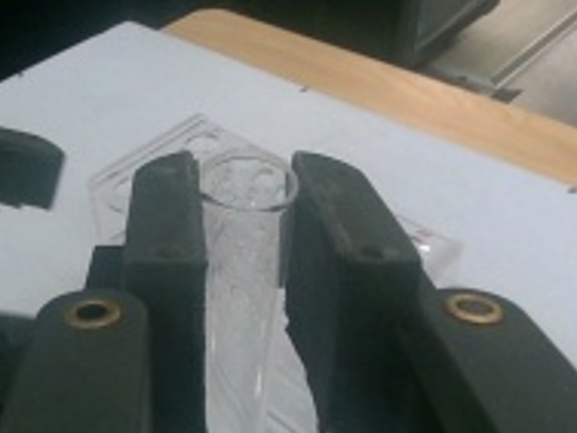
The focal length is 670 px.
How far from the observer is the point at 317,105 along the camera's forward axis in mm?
502

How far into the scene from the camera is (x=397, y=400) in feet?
0.281

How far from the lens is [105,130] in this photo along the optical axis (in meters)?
0.473

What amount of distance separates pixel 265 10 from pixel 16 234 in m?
1.244

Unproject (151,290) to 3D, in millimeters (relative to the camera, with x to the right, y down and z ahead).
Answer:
(-16, 9, 76)

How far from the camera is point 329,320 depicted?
8.4 centimetres

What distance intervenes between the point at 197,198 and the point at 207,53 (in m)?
0.494

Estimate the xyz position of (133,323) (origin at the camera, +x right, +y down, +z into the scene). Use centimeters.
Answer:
(-1.6, 1.1, 6.9)

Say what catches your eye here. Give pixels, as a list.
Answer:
- clear uncapped test tube [237,311]

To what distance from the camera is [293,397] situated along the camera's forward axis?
1.016 feet

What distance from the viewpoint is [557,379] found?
0.220ft

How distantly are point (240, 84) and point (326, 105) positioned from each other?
72 mm

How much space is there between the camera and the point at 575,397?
2.54 inches

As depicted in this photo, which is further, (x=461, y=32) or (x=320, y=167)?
(x=461, y=32)

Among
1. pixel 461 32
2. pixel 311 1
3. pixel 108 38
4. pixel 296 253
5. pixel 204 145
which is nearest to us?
pixel 296 253

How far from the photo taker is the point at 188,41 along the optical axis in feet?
2.026

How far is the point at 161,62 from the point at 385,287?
1.652 ft

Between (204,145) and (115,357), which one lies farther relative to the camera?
(204,145)
